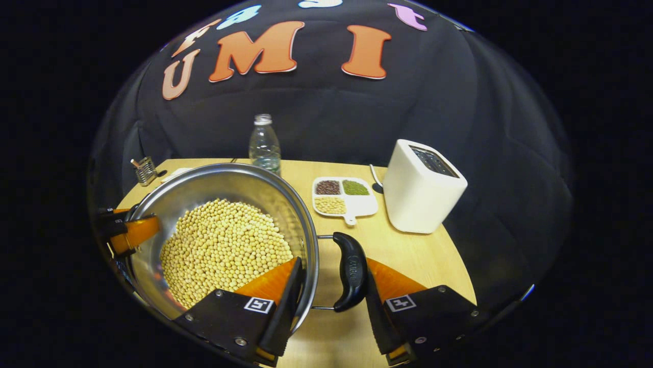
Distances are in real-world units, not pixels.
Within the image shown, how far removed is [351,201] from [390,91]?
48.2cm

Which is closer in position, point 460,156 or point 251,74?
point 251,74

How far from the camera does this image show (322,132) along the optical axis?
1.984 feet

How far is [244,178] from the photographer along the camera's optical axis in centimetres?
19.5

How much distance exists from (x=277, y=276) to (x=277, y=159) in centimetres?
26.2

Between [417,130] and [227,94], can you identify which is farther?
[417,130]

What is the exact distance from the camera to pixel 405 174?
32.2 cm

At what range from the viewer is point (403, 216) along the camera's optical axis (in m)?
0.311

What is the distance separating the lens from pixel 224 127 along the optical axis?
1.771 feet

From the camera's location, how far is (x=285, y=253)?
175 mm

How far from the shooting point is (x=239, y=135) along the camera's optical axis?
1.896 feet

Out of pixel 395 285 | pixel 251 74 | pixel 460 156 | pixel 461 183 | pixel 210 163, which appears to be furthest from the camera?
pixel 460 156

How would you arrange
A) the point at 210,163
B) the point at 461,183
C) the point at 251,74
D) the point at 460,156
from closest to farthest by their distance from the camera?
the point at 461,183, the point at 251,74, the point at 210,163, the point at 460,156

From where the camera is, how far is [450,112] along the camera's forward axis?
0.501 metres

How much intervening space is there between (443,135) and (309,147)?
2.048 feet

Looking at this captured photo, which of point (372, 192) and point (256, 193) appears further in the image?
point (372, 192)

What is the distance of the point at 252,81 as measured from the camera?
43.0 cm

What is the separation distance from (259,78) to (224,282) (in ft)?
2.164

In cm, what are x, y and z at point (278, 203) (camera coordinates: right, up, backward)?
(-5.8, -2.1, -18.9)

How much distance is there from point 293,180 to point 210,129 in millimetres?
477

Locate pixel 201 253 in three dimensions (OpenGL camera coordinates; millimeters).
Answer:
(-162, -96, -148)

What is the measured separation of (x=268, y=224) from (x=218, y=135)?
0.610 meters

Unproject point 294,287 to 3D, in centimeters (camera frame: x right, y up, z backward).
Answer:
(-2.3, -7.6, -9.0)
